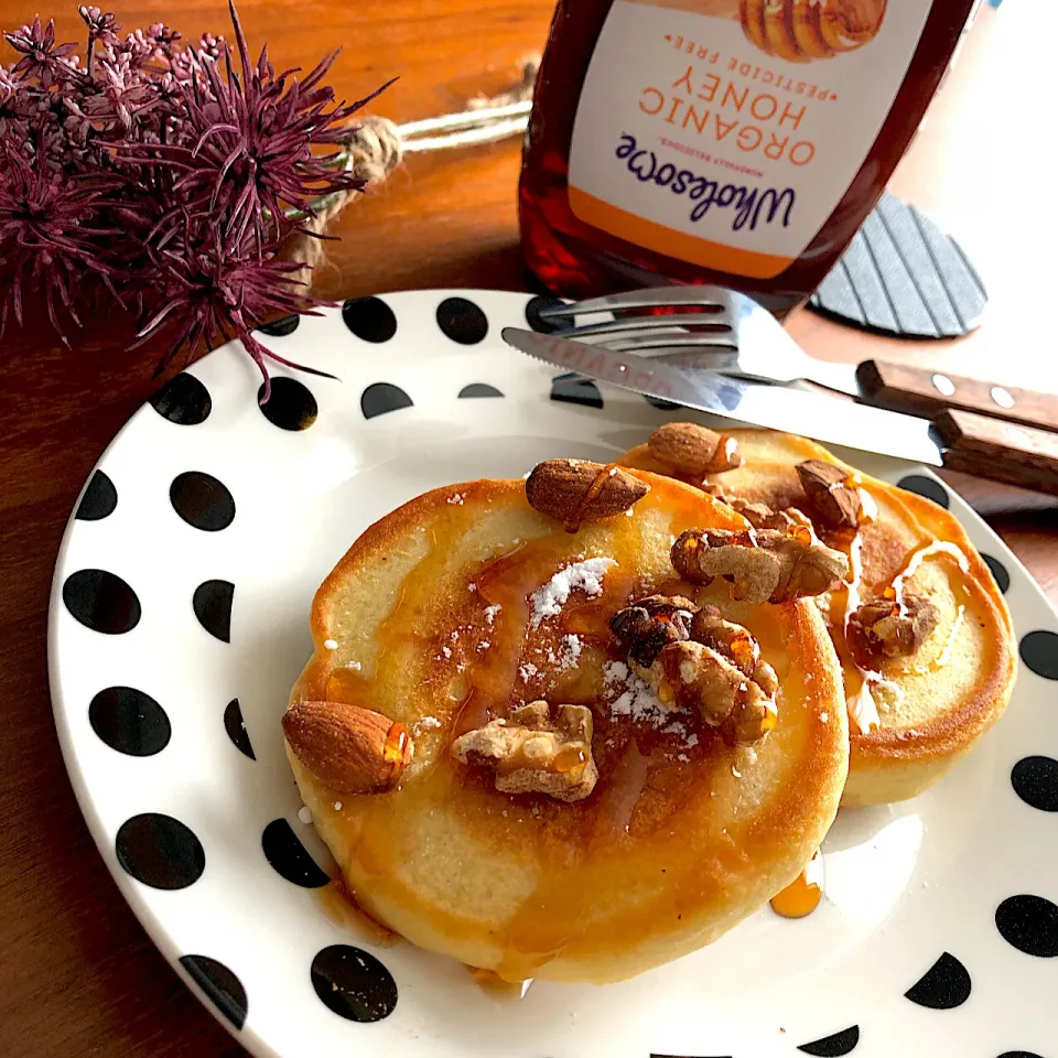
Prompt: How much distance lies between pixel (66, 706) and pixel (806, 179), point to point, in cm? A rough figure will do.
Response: 19 centimeters

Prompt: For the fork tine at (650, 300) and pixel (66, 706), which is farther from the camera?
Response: the fork tine at (650, 300)

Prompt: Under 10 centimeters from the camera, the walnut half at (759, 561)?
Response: no

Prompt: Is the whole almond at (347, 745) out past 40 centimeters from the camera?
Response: no

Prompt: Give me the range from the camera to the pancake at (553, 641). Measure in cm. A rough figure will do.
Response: 28 centimeters

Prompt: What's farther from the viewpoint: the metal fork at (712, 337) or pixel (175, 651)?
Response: the metal fork at (712, 337)

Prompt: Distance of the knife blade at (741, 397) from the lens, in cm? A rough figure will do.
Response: 34 centimeters

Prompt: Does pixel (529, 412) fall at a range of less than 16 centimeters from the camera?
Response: no

